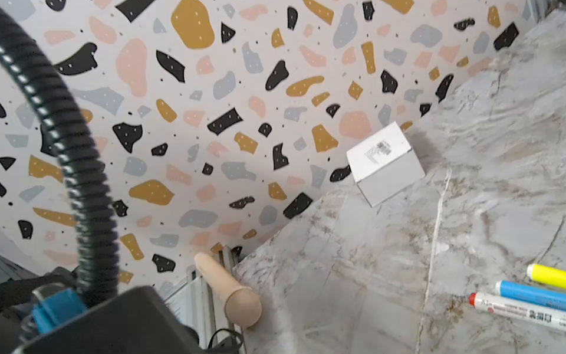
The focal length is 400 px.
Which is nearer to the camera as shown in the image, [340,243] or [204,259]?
[340,243]

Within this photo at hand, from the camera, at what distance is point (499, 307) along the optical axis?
33.1 cm

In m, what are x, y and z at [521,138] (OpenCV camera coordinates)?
(0.317, -0.049, 0.481)

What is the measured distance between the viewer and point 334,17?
25.67 inches

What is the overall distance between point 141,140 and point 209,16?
20.2 centimetres

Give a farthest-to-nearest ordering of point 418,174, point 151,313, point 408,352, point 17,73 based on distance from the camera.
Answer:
point 418,174
point 408,352
point 17,73
point 151,313

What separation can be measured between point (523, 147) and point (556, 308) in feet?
0.746

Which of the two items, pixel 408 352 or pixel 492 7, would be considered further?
pixel 492 7

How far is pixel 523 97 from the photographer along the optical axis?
20.90 inches

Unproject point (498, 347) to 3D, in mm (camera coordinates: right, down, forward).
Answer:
(197, 146, 320)

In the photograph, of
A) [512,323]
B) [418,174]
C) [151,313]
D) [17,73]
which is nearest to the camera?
[151,313]

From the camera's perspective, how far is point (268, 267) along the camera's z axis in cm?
62.6

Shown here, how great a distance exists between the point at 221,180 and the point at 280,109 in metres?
0.150

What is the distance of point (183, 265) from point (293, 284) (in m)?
0.270

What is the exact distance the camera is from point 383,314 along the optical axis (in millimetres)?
428

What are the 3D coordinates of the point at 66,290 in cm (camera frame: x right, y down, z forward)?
(-5.1, 2.7, 10.9)

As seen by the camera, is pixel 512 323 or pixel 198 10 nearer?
pixel 512 323

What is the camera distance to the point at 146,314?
0.310 ft

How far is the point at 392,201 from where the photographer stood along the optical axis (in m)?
0.553

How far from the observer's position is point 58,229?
0.691 m

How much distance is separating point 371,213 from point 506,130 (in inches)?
8.62

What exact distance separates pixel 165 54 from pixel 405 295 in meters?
0.464

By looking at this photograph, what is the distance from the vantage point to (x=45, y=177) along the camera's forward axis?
0.663 meters
